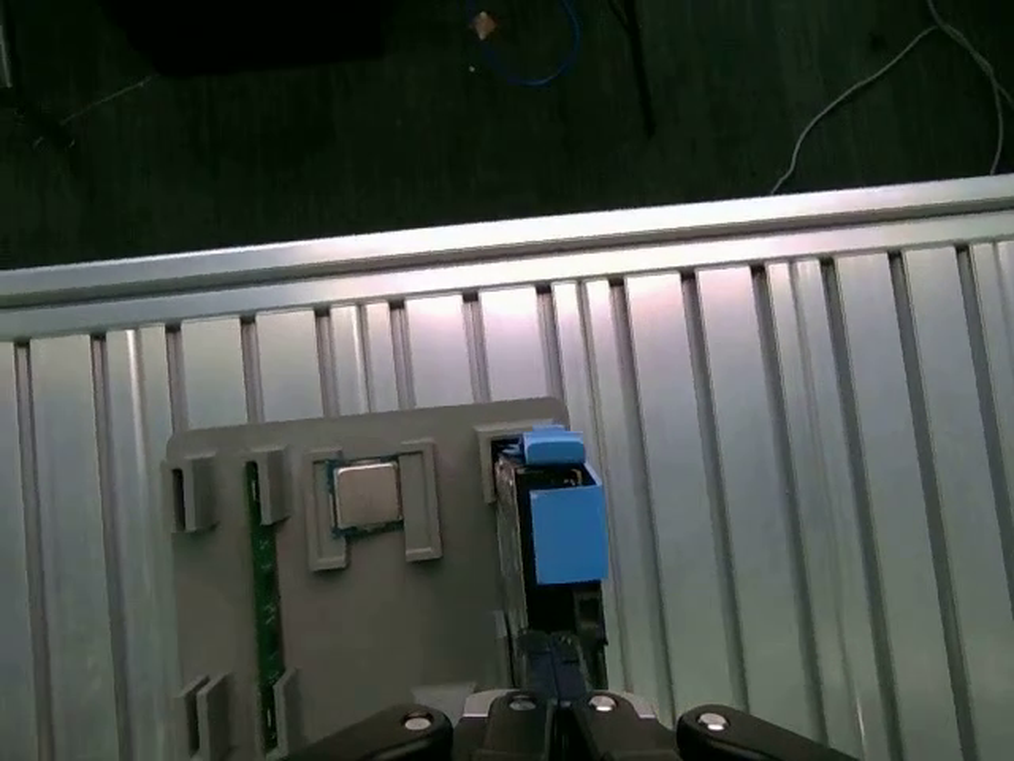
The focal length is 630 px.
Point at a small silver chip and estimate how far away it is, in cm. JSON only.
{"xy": [368, 500], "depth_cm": 31.1}
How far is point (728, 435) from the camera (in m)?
0.34
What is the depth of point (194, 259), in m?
0.33
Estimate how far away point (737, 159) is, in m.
1.19
